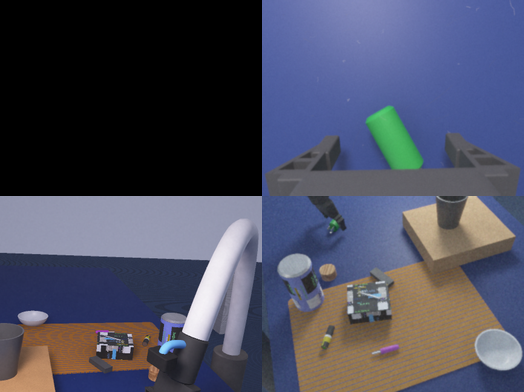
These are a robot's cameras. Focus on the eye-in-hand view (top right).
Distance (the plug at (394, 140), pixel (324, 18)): 0.11 m
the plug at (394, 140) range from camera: 0.11 m
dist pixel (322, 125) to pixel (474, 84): 0.13 m
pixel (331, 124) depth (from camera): 0.14 m
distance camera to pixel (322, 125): 0.14 m
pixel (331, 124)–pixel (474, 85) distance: 0.12 m
